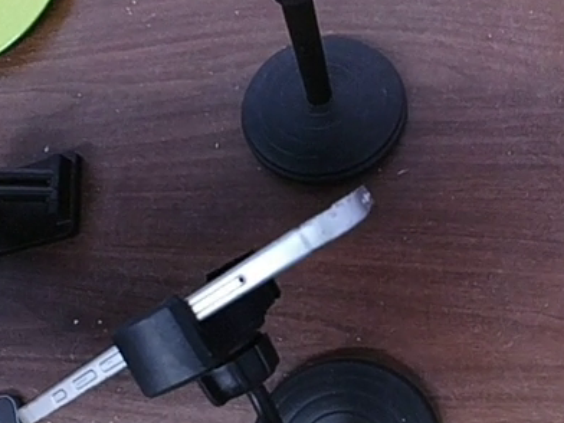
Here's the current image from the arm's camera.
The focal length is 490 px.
Of point (520,343) and point (167,294), which lies nearer to the camera?
Point (520,343)

Of the two, point (210,143) and point (528,291), which is closest to the camera?
Point (528,291)

Please compute the straight-line distance between point (370,102) and point (42,240). Roughly is fine. Say it as you would aloud.
Two hundred sixty-one millimetres

the depth at point (370,102)? Roughly is fine. Say it as you would aloud.
Three hundred six millimetres

Compute the norm of the vector from point (210,143) to point (13,216). Roughly is fine. Say it as you would aloud.
One hundred seventy-eight millimetres

